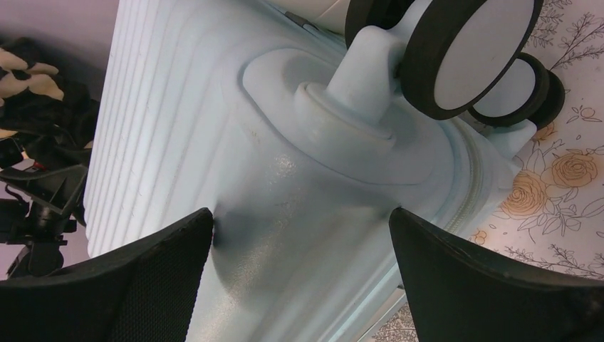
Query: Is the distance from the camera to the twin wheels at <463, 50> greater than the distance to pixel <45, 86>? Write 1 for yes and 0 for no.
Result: 0
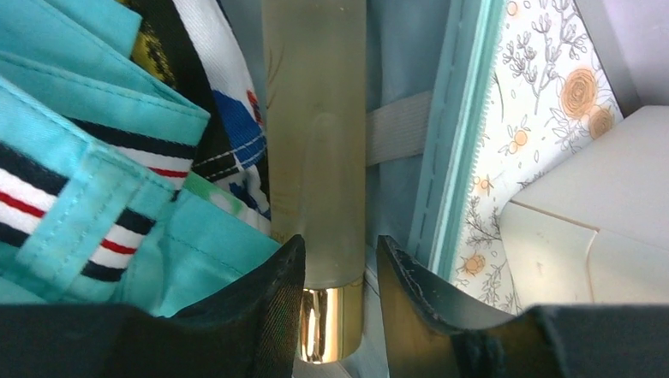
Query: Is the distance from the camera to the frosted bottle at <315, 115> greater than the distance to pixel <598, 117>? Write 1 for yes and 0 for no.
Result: 0
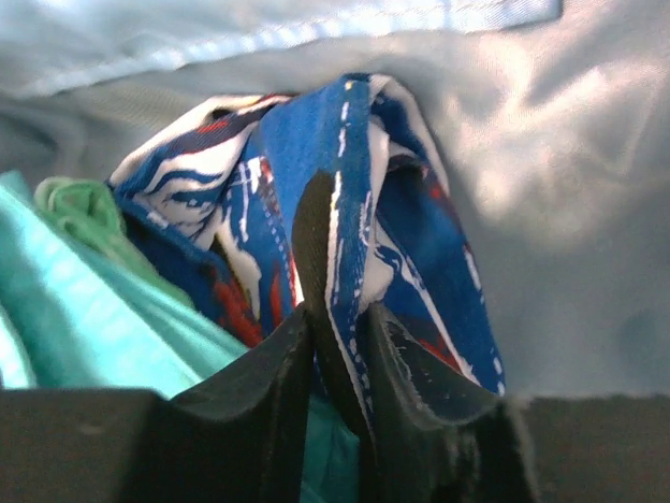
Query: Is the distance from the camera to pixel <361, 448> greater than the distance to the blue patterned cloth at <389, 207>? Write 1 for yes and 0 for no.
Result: 0
